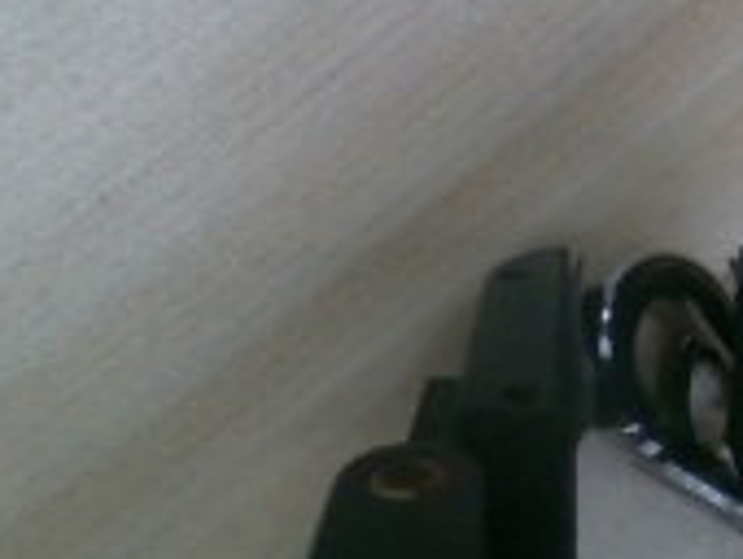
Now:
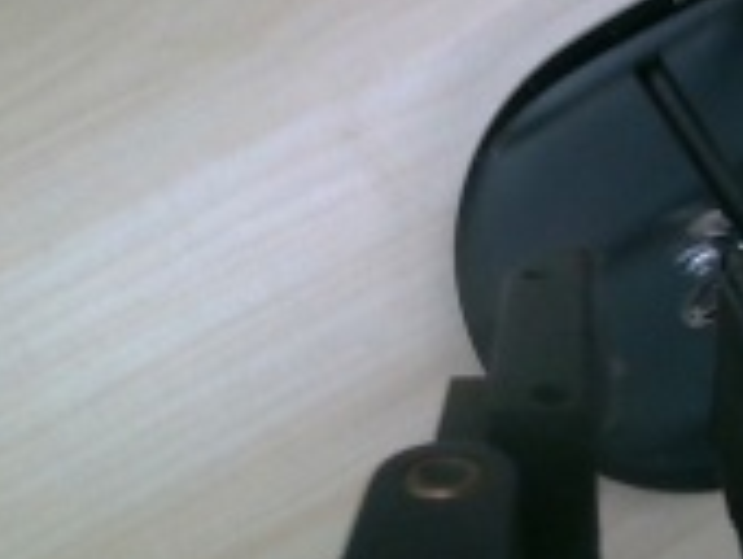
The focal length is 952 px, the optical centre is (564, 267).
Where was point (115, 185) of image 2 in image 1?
out of view
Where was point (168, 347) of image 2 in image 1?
out of view
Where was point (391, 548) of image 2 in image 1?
on the gripper
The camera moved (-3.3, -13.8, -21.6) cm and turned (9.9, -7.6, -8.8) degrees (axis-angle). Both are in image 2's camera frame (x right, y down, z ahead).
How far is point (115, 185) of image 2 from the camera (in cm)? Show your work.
Same point in image 1: out of view, so can't triangulate
Estimated depth ≈ 30.7 cm
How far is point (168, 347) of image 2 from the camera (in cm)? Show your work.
Same point in image 1: out of view, so can't triangulate
Estimated depth ≈ 30.9 cm
